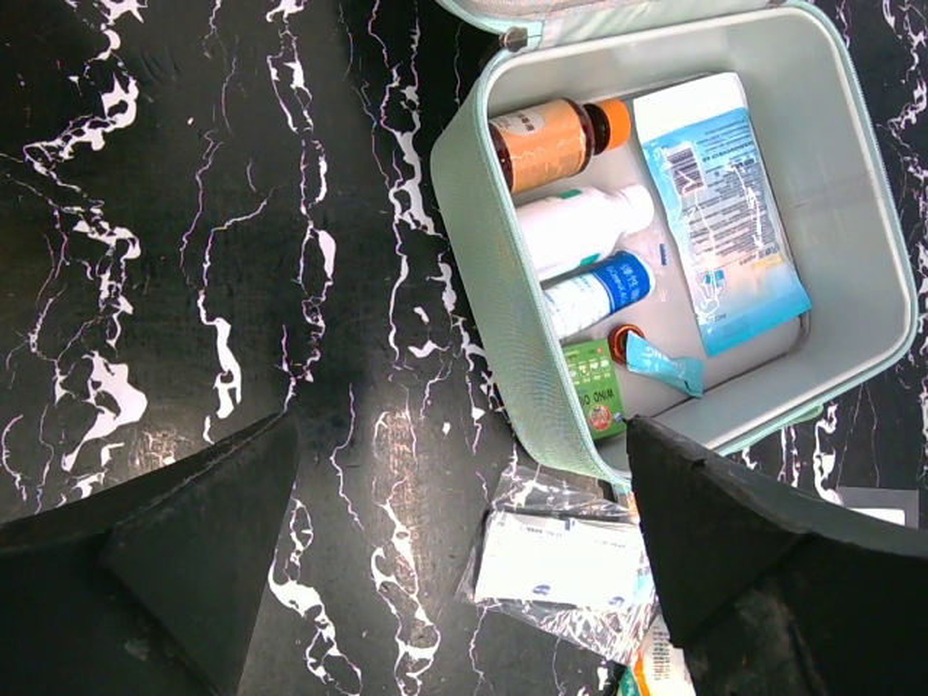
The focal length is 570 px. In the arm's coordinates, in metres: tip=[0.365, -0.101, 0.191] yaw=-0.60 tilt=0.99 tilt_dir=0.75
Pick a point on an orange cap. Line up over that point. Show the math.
Orange cap: at (616, 112)
Where the gripper would land: (360, 412)
Error right in the image: about 0.137 m
Error up in the image: about 0.177 m
Image right, in the arm's axes = (cos(yaw), sin(yaw)) = (cos(-0.60), sin(-0.60)) = (0.825, -0.565)
Image up, in the arm's axes = (-sin(yaw), cos(yaw)) = (0.565, 0.825)
Move = error right * image right + error up * image up = 0.137 * (0.825, -0.565) + 0.177 * (0.565, 0.825) = (0.213, 0.069) m
Target = tip + move = (0.365, -0.101) + (0.213, 0.069) = (0.578, -0.032) m
Distance to move = sqrt(0.213^2 + 0.069^2) = 0.224 m
Already lined up (within 0.02 m)? 0.224 >= 0.02, so no
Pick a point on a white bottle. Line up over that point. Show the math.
White bottle: at (572, 231)
Where the gripper would land: (360, 412)
Error right in the image: about 0.104 m
Error up in the image: about 0.101 m
Image right, in the arm's axes = (cos(yaw), sin(yaw)) = (cos(-0.60), sin(-0.60)) = (0.825, -0.565)
Image up, in the arm's axes = (-sin(yaw), cos(yaw)) = (0.565, 0.825)
Move = error right * image right + error up * image up = 0.104 * (0.825, -0.565) + 0.101 * (0.565, 0.825) = (0.143, 0.025) m
Target = tip + move = (0.365, -0.101) + (0.143, 0.025) = (0.508, -0.076) m
Distance to move = sqrt(0.143^2 + 0.025^2) = 0.145 m
Already lined up (within 0.02 m)? 0.145 >= 0.02, so no
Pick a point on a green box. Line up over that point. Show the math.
Green box: at (587, 358)
Where the gripper would land: (360, 412)
Error right in the image: about 0.130 m
Error up in the image: about 0.033 m
Image right, in the arm's axes = (cos(yaw), sin(yaw)) = (cos(-0.60), sin(-0.60)) = (0.825, -0.565)
Image up, in the arm's axes = (-sin(yaw), cos(yaw)) = (0.565, 0.825)
Move = error right * image right + error up * image up = 0.130 * (0.825, -0.565) + 0.033 * (0.565, 0.825) = (0.126, -0.046) m
Target = tip + move = (0.365, -0.101) + (0.126, -0.046) = (0.491, -0.147) m
Distance to move = sqrt(0.126^2 + (-0.046)^2) = 0.134 m
Already lined up (within 0.02 m)? 0.134 >= 0.02, so no
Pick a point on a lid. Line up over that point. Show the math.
Lid: at (543, 22)
Where the gripper would land: (360, 412)
Error right in the image: about 0.065 m
Error up in the image: about 0.184 m
Image right, in the arm's axes = (cos(yaw), sin(yaw)) = (cos(-0.60), sin(-0.60)) = (0.825, -0.565)
Image up, in the arm's axes = (-sin(yaw), cos(yaw)) = (0.565, 0.825)
Move = error right * image right + error up * image up = 0.065 * (0.825, -0.565) + 0.184 * (0.565, 0.825) = (0.158, 0.115) m
Target = tip + move = (0.365, -0.101) + (0.158, 0.115) = (0.523, 0.014) m
Distance to move = sqrt(0.158^2 + 0.115^2) = 0.195 m
Already lined up (within 0.02 m)? 0.195 >= 0.02, so no
